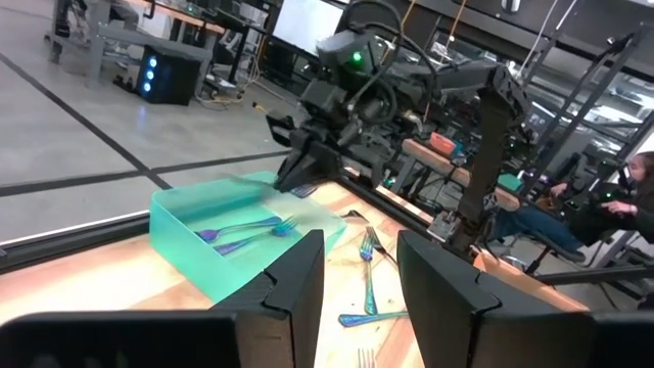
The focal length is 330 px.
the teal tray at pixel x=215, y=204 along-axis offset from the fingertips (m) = 0.375
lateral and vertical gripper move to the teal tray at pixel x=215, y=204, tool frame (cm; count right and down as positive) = (-19.0, 14.5)
